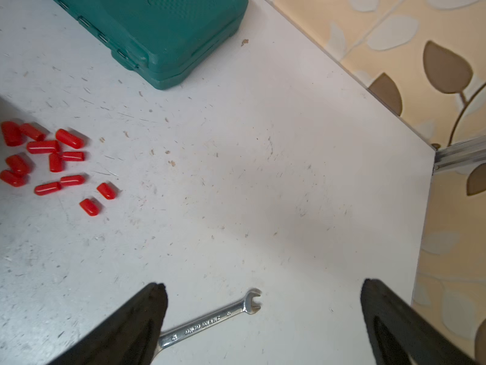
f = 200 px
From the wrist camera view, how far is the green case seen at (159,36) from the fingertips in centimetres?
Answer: Right now, the green case is 27.5 centimeters from the gripper tips.
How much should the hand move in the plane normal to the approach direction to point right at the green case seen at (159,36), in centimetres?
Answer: The alignment correction needed for the green case seen at (159,36) in the gripper frame is 11.9 centimeters left and 12.1 centimeters up.
